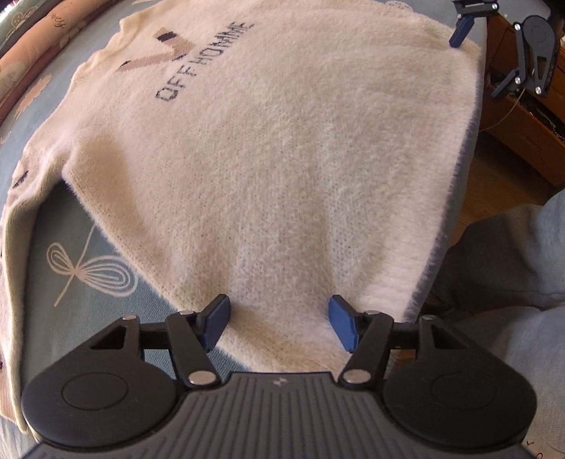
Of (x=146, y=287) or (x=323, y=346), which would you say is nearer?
(x=323, y=346)

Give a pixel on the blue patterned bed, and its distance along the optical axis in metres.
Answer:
(88, 282), 0.186 metres

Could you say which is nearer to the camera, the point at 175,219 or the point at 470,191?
the point at 175,219

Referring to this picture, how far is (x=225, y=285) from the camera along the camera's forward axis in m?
0.165

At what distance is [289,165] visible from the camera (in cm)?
18.4

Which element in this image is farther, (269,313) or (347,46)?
(347,46)

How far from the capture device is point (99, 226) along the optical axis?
0.178m

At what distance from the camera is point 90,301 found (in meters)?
0.181

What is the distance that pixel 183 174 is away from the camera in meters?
0.193

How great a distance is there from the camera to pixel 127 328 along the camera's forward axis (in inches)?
3.23

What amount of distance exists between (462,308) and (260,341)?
40.4cm

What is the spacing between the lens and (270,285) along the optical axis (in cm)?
16.2

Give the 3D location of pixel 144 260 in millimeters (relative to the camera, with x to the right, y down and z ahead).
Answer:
(-98, 16, 172)

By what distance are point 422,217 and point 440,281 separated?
340 millimetres

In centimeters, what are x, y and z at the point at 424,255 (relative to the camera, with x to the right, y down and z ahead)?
(9.7, 1.2, 15.8)

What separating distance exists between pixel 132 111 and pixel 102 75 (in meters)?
0.162

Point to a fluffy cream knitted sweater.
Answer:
(283,141)

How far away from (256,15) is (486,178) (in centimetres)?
79.3

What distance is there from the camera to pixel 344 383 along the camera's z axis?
60 mm
